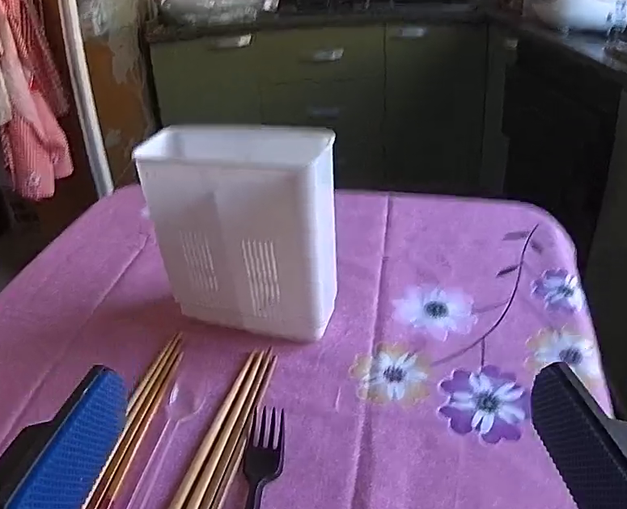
Q: Compute the depth of the point at (55, 332) in camera coordinates. (in centimetres) No need to be exact.
A: 43
Q: Depth to the point at (234, 368), please. (in centimetres) No need to be exact.
A: 38
Q: how far apart the point at (234, 368) and the point at (553, 111)
(in centimetres) No need to be exact.
A: 123
